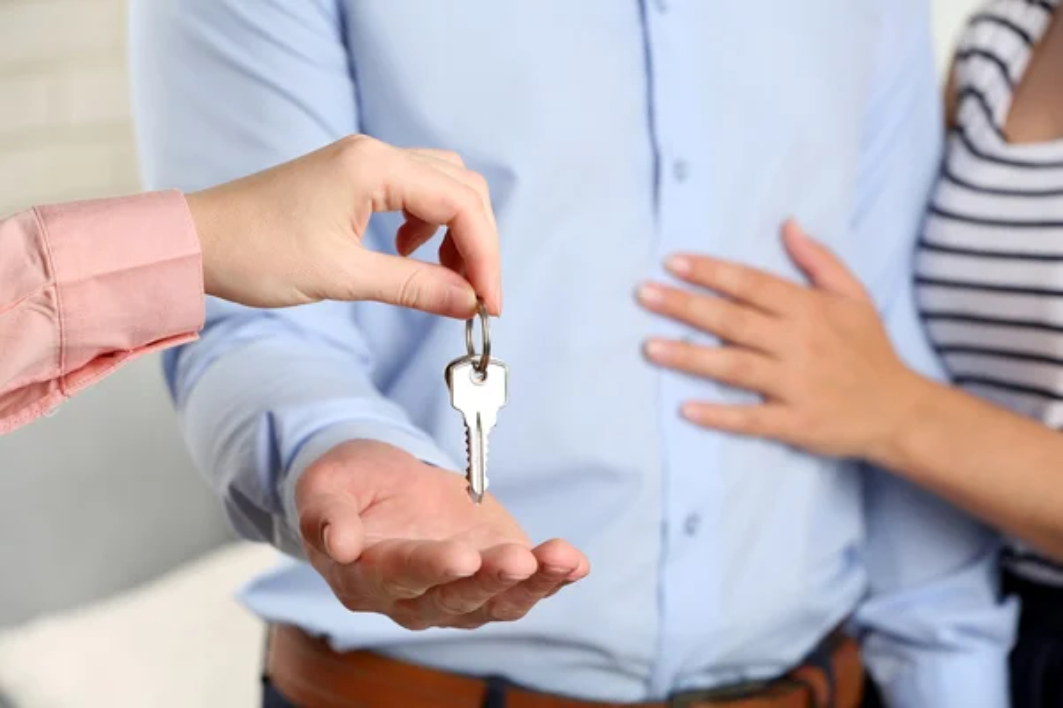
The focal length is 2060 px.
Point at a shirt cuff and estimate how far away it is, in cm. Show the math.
Pixel: (123, 280)
Edges: (87, 384), (147, 193)
Apparent size = sqrt((147 - 87)^2 + (384 - 193)^2) = 200 px
Real size ≈ 6.9 cm
Depth = focal length * real size / apparent size = 2060 * 6.9 / 200 = 71.1 cm
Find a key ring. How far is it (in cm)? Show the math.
Pixel: (482, 338)
Edges: (479, 301), (481, 376)
Apparent size = sqrt((481 - 479)^2 + (376 - 301)^2) = 75 px
Real size ≈ 2.8 cm
Depth = focal length * real size / apparent size = 2060 * 2.8 / 75 = 76.9 cm
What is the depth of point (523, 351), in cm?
99.0
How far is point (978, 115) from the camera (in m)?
1.155
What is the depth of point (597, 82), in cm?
98.2
